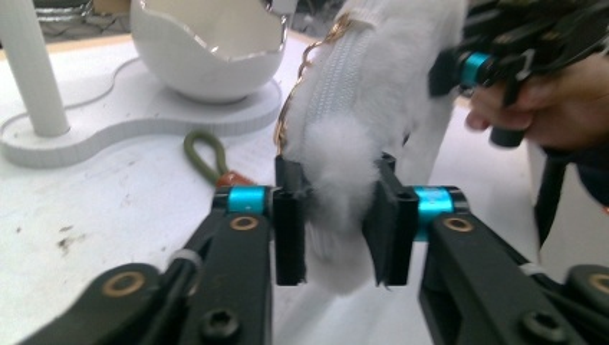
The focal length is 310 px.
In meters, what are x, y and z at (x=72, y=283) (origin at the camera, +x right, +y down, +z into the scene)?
(-0.118, 0.056, 0.157)

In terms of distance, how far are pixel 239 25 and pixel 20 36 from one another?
19.0 centimetres

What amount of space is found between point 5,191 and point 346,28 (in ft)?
0.731

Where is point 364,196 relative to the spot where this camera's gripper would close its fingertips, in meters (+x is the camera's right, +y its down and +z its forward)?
(0.009, 0.000, -0.016)

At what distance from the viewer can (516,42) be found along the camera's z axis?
6.63 inches

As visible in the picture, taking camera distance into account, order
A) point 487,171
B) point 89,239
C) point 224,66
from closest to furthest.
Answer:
point 89,239 < point 224,66 < point 487,171

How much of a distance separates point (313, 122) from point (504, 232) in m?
0.244

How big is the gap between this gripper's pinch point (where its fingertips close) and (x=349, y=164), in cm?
1.9

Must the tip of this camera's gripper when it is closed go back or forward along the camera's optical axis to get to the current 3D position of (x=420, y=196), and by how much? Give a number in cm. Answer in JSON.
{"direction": "back", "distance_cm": 2.8}

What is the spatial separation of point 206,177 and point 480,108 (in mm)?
220

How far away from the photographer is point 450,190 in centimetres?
8.7

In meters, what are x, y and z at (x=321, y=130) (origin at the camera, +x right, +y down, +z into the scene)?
(0.005, -0.014, 0.104)

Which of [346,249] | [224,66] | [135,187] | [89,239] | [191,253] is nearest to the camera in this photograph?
[191,253]

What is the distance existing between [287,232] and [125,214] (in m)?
0.157

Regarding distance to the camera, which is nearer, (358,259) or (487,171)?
(358,259)

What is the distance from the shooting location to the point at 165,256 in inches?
7.08

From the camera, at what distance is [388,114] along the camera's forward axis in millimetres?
122

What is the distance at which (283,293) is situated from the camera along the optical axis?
0.583ft

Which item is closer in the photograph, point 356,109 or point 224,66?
point 356,109

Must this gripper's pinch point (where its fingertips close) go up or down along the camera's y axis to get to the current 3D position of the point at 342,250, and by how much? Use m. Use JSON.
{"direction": "down", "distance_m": 0.019}

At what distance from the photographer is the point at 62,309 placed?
0.481ft

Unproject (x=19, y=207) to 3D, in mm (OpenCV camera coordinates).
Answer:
(-169, 21, 184)

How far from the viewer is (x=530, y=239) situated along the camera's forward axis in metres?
0.267

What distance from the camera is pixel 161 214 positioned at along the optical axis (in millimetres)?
203

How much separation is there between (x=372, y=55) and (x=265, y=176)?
0.158m

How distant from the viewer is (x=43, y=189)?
0.649 ft

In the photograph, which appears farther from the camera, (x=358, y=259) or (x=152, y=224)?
(x=152, y=224)
